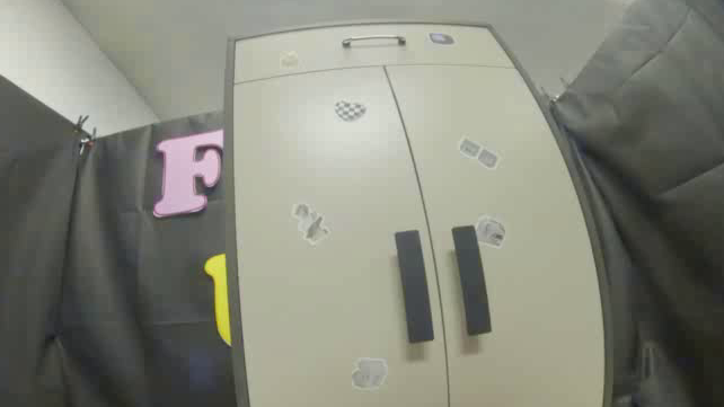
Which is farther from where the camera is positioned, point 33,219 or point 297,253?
point 33,219

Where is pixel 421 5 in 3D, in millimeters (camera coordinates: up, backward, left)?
(1398, -1894, -423)

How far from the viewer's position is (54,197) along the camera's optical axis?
0.93 metres

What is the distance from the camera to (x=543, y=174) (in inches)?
20.95

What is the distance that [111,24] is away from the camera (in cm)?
160.8

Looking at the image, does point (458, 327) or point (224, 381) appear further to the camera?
point (224, 381)

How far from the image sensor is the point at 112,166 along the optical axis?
3.669 feet

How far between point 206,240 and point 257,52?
0.71 metres

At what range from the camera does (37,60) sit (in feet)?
3.58

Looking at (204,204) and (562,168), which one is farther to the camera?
(204,204)

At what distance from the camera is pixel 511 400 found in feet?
1.31

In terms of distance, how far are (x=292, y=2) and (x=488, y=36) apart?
1.65m

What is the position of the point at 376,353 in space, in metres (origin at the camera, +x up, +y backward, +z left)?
(-0.212, -0.420, -0.024)

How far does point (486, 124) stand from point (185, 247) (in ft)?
3.12

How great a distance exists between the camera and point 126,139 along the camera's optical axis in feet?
3.89

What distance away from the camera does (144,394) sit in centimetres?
80.9

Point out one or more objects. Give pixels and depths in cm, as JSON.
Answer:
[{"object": "cabinet", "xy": [417, 280], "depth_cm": 42.1}, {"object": "drawer", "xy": [370, 53], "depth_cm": 62.6}]

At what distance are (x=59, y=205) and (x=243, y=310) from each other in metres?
1.05
